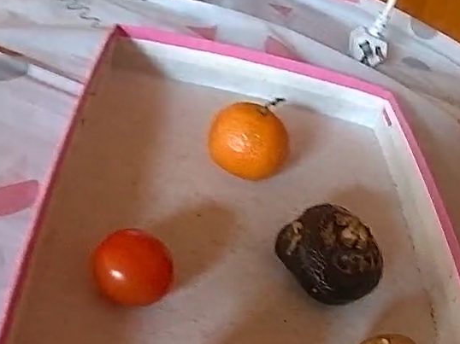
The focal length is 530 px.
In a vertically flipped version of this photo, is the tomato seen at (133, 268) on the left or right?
Left.
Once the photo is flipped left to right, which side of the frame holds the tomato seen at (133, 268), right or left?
Right.
